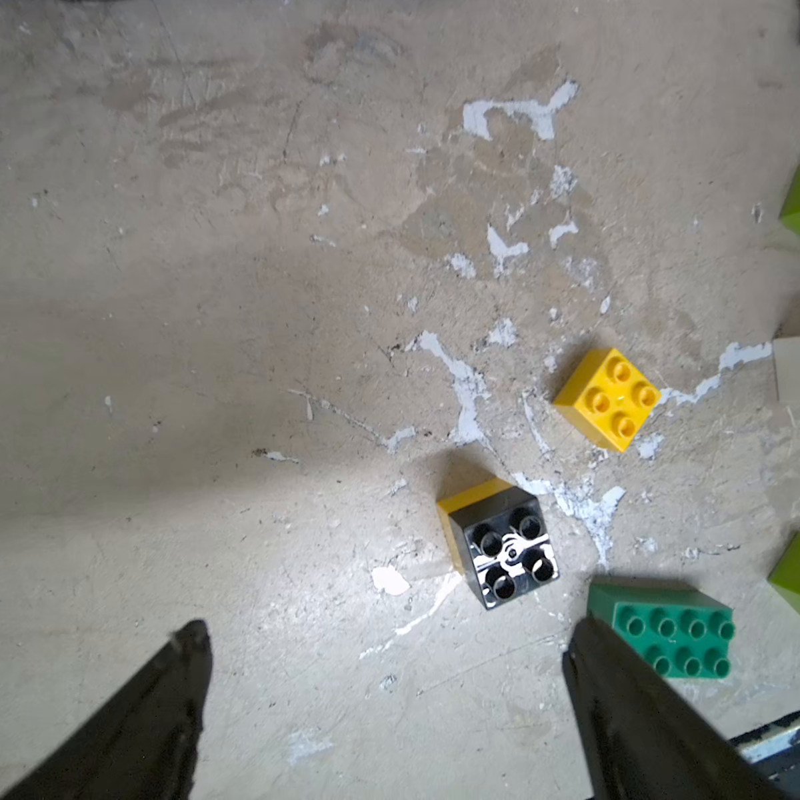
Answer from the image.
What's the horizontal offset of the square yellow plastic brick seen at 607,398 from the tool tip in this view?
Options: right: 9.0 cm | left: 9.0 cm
right: 9.0 cm
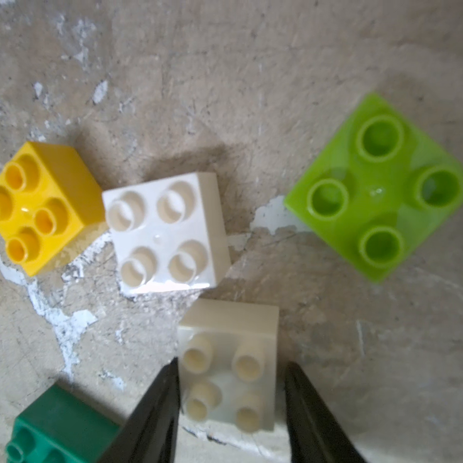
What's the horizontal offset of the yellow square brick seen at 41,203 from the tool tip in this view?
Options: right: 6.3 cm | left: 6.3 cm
left: 6.3 cm
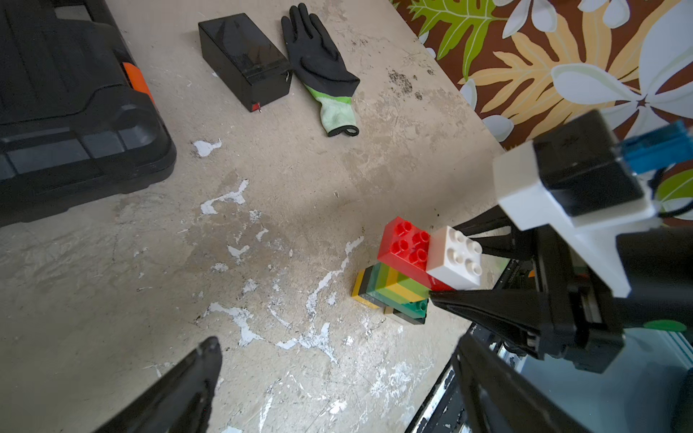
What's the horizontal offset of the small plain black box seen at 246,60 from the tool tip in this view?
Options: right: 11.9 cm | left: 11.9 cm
left: 11.9 cm
